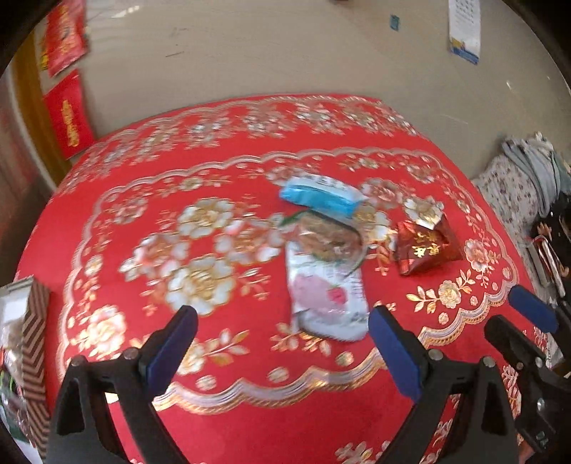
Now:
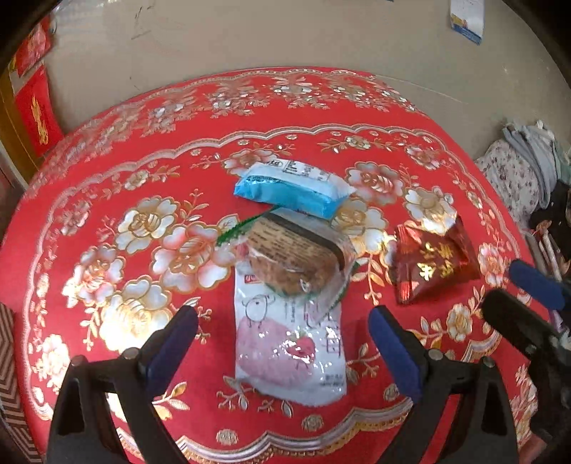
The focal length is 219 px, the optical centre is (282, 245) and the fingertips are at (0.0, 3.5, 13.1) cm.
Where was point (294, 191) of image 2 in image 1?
[325, 196]
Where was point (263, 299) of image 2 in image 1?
[310, 264]
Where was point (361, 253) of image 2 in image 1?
[372, 241]
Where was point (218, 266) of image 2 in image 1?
[271, 247]
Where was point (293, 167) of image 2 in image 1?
[323, 180]
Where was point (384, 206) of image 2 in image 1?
[388, 210]
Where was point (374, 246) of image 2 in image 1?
[381, 237]
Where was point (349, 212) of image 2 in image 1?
[362, 213]
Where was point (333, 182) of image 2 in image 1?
[352, 190]
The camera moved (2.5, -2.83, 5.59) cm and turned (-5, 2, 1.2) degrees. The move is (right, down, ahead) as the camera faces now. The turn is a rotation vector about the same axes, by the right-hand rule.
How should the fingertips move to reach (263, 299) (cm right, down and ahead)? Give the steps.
In image 1: (310, 264)
Lens distortion: small
Without the rotation = (310, 264) rotated by (5, -2, -1.2) degrees = (302, 244)
Disparity in y = 244 − 299 = -55 px
Pixels from centre = 244 − 245 = -1 px
Depth = (focal length × move down − pixels from centre × move ahead) ÷ disparity = (219 × (-2.83) − (-1) × 5.59) ÷ (-55) = (-619.77 − (-5.59)) ÷ (-55) = -614.18 ÷ (-55) = 11.2 cm
Right of the camera = (x − centre x) × depth ÷ focal length = (263 − 282) × 11.2 ÷ 219 = -1.0 cm
Down from the camera = (y − centre y) × depth ÷ focal length = (299 − 245) × 11.2 ÷ 219 = 2.8 cm
From the fingertips = (right, down, depth) − fingertips = (-1.0, 2.8, 11.2) − (0.0, 3.5, 13.1) = (-1.0, -0.7, -1.9) cm
Between the fingers? maybe
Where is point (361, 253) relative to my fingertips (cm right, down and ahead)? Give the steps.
In image 1: (372, 241)
Lens distortion: small
Without the rotation = (372, 241) rotated by (5, -2, -1.2) degrees = (363, 220)
Disparity in y = 220 − 253 = -33 px
Pixels from centre = 220 − 245 = -25 px
Depth = (focal length × move down − pixels from centre × move ahead) ÷ disparity = (219 × (-2.83) − (-25) × 5.59) ÷ (-33) = (-619.77 − (-139.75)) ÷ (-33) = -480.02 ÷ (-33) = 14.5 cm
Right of the camera ≈ 5.5 cm
Down from the camera ≈ 0.6 cm
From the fingertips = (right, down, depth) − fingertips = (5.5, 0.6, 14.5) − (0.0, 3.5, 13.1) = (5.5, -2.9, 1.4) cm
Between the fingers? no
